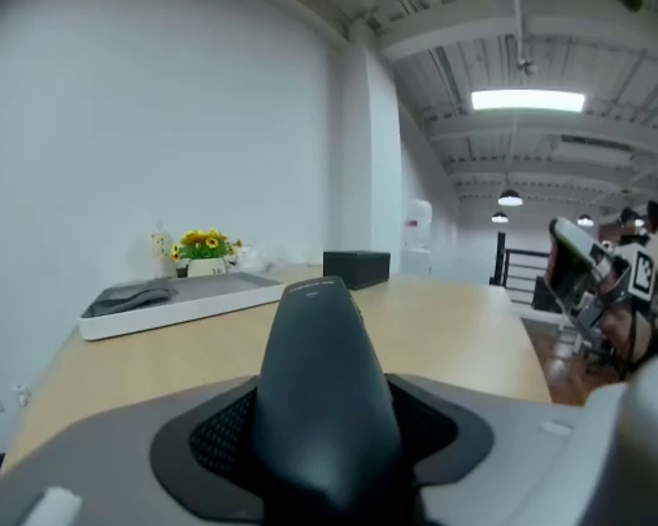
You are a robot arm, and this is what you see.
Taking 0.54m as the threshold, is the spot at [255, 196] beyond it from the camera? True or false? true
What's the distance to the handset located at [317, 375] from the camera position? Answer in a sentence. That's 0.085m.
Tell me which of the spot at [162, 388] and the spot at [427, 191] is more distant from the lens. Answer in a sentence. I think the spot at [427, 191].
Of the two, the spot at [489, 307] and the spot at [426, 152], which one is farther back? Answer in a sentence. It would be the spot at [426, 152].
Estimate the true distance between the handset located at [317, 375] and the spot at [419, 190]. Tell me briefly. roughly 2.831m
